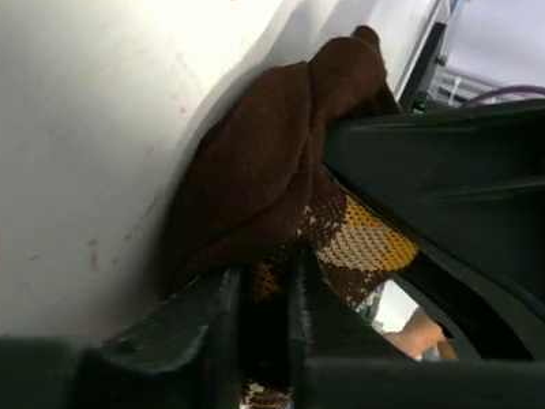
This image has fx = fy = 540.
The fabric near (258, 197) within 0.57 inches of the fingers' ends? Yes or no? No.
